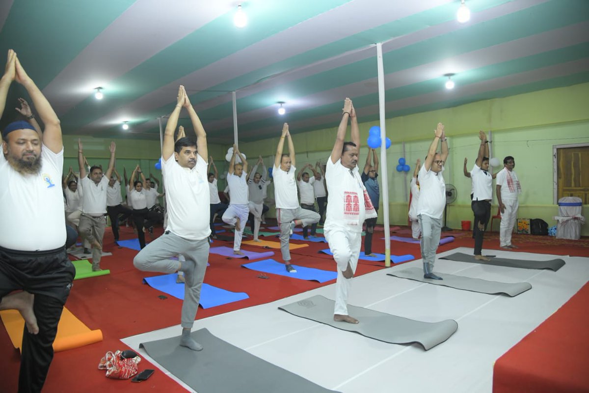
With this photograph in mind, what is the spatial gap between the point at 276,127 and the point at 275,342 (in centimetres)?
1097

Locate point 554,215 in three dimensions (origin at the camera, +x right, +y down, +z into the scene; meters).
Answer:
(6.12, 0.45, 9.09)

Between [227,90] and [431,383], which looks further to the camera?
[227,90]

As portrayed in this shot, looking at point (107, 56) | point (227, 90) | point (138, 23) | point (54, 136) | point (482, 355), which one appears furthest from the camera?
point (227, 90)

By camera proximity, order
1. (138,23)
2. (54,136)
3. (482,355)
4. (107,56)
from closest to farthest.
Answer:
(54,136) < (482,355) < (138,23) < (107,56)

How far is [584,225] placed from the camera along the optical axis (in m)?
8.69

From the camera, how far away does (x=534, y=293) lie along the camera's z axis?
175 inches

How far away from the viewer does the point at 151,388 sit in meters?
2.60

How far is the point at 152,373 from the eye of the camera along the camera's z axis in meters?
2.78

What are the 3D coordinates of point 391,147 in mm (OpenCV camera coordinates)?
(2991, -1522, 11914)

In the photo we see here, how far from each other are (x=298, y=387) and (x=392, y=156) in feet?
33.5

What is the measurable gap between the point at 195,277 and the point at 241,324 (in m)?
0.90

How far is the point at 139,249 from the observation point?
27.7 feet

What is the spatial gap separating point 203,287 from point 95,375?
2.27m

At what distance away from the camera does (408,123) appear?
1143cm

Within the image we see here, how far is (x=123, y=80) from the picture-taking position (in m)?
7.52

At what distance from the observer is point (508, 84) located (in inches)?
333

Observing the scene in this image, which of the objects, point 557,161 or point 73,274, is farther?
point 557,161

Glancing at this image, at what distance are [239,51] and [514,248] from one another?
6.18 metres

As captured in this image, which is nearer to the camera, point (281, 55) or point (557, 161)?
point (281, 55)

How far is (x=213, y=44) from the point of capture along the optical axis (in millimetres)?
5836

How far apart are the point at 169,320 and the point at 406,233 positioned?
741 cm

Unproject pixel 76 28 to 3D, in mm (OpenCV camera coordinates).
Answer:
(-2922, -2245, 5172)
